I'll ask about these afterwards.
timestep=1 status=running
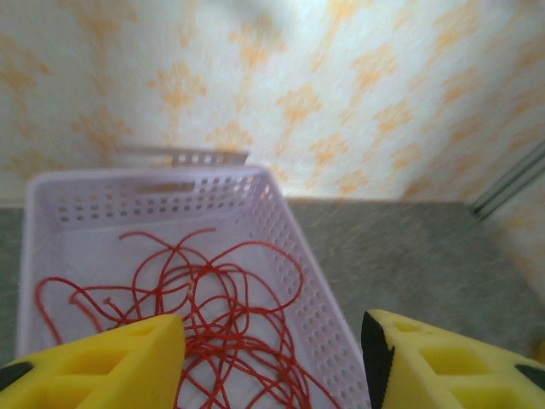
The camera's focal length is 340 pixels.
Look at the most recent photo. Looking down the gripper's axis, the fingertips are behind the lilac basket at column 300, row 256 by 24cm.
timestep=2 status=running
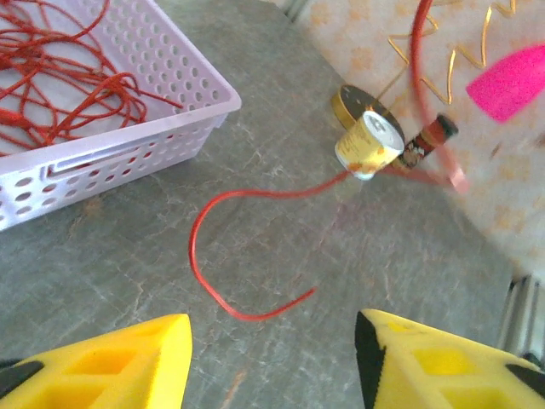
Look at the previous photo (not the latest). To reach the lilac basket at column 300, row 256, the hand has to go right.
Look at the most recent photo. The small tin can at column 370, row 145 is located 39cm from the end effector's fingertips.
